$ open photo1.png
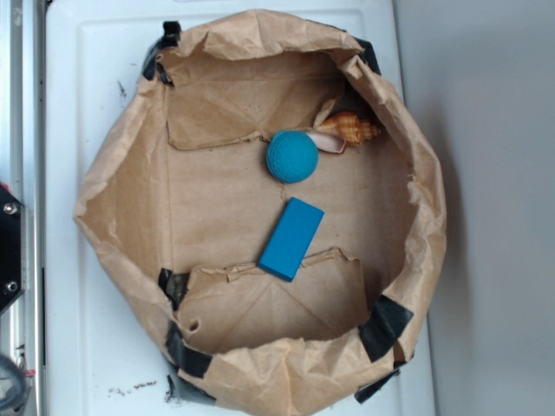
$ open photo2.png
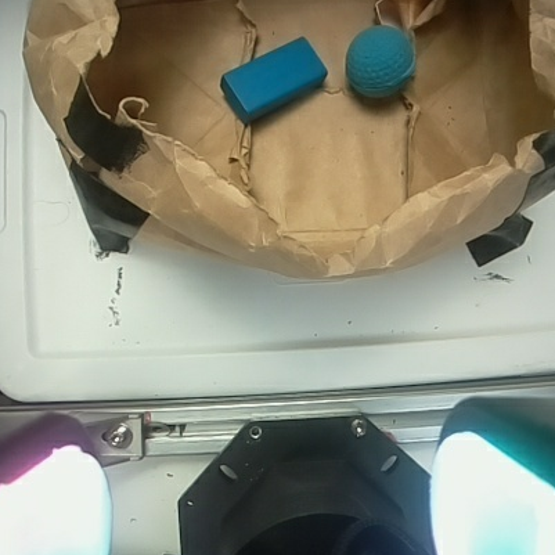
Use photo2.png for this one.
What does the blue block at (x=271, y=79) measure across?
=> 32 mm
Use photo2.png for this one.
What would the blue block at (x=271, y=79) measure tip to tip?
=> 63 mm
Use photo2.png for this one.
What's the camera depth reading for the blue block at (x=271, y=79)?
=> 274 mm
